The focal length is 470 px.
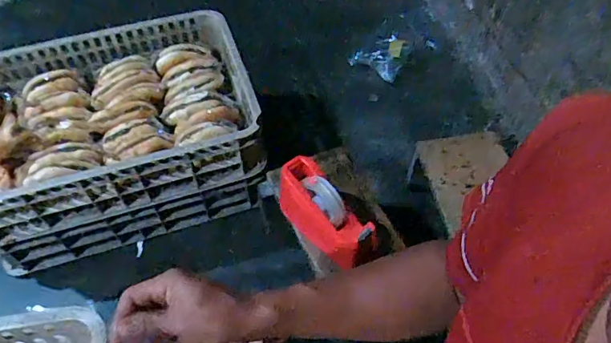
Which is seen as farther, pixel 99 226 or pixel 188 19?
pixel 188 19

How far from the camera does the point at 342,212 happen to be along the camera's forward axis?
75.2 cm

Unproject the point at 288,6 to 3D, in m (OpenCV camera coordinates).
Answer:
(-0.048, -0.463, 1.316)

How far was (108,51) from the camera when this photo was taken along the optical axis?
43.98 inches

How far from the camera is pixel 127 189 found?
0.906 metres

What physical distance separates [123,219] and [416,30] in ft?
2.849

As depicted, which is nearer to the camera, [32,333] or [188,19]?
[32,333]

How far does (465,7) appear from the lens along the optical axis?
1.275 m

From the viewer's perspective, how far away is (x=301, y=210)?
79.7 cm

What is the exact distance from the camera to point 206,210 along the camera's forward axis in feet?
3.439

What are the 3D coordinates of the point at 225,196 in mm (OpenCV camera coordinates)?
(-175, 55, 1030)

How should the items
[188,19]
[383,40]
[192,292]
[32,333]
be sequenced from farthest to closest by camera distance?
[383,40] > [188,19] > [32,333] > [192,292]

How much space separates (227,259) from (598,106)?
98.1 centimetres

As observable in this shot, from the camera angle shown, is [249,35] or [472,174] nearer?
[472,174]

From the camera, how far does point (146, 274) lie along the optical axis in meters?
1.095

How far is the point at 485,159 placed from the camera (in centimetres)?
97.2

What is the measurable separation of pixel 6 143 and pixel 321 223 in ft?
2.193

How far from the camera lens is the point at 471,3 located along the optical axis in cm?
126.9

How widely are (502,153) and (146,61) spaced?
82.5 centimetres

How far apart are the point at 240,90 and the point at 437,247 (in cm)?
65.5

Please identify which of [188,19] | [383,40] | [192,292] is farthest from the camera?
[383,40]

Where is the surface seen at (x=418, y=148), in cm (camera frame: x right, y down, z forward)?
(24.2, -4.9, 101.0)

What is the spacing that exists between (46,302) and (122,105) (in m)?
0.444
